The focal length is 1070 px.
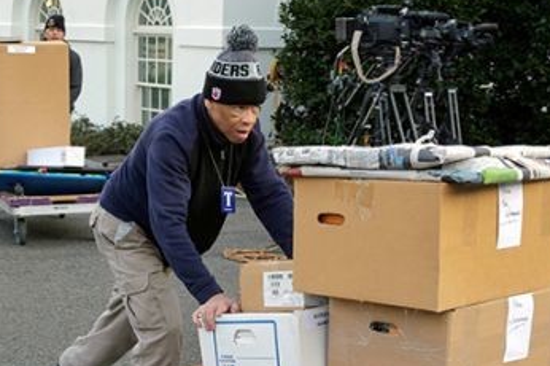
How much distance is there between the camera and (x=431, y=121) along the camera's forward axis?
424 inches

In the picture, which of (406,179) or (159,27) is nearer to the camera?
(406,179)

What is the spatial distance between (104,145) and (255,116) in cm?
1349

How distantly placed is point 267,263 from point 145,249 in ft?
2.25

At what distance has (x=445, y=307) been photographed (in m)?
3.51

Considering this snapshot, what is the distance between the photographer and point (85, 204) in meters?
9.95

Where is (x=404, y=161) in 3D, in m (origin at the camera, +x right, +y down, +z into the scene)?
(0.43, -0.07, 3.58)

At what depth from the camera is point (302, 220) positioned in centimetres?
390

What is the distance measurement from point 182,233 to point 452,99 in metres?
7.10

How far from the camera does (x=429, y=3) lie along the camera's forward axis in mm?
12895

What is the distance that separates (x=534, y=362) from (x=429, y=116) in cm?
706

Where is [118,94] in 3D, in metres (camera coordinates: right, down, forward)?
(-2.80, -1.58, 19.07)

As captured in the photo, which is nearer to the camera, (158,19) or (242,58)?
(242,58)

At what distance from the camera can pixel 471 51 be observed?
11.9 meters

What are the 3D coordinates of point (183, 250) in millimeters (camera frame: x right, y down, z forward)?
(-355, 262, 4136)

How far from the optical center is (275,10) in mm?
16450

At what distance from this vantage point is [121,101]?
19.0 m

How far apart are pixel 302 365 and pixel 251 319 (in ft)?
0.80

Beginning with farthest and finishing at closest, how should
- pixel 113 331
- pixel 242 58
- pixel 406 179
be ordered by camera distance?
pixel 113 331, pixel 242 58, pixel 406 179

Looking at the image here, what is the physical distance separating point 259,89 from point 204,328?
944mm

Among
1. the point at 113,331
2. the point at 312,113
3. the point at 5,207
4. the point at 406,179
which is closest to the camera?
the point at 406,179

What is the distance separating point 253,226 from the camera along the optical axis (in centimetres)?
1136
